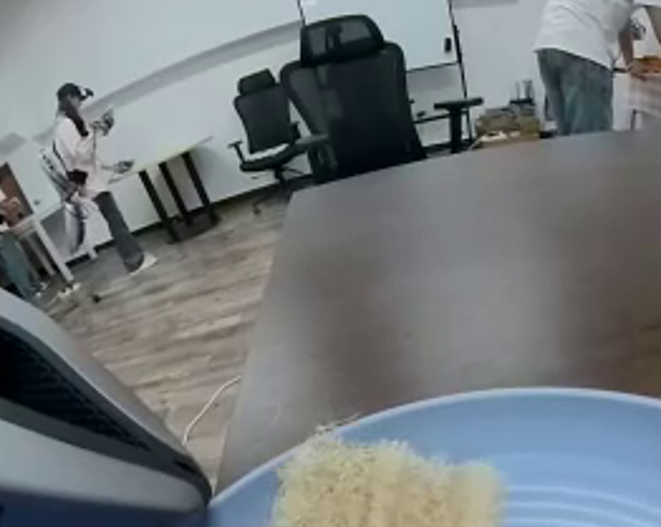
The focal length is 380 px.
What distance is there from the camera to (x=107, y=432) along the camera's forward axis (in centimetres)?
9.7

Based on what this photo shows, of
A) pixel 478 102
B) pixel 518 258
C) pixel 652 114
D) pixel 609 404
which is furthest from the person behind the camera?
pixel 652 114

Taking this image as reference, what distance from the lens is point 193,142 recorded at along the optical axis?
11.584ft

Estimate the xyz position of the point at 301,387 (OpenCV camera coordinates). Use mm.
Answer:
(-16, 66, 199)

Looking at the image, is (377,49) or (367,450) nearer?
(367,450)

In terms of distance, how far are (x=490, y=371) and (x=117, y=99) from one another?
4.38 meters

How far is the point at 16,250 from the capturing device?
11.237 ft

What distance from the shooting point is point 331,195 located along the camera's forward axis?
50.0 centimetres

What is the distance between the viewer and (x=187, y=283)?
2660mm

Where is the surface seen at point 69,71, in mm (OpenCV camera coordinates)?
(-2598, -2030, 3471)

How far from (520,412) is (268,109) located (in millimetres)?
3815

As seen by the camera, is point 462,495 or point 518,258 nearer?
point 462,495

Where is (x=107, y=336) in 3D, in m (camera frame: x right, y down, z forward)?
(-1.481, 0.425, 2.334)

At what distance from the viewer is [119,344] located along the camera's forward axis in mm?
2188

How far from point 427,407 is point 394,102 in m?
1.72

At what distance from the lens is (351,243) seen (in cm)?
35.0

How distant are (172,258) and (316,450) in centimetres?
338.7

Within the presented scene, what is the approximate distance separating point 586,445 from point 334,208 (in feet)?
1.25

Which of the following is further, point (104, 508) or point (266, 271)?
point (266, 271)

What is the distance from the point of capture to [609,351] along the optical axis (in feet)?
0.51

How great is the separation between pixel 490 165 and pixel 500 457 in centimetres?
42.0

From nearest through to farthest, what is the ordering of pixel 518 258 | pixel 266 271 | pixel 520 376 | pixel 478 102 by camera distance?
pixel 520 376 → pixel 518 258 → pixel 478 102 → pixel 266 271

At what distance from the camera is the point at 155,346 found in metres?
2.03
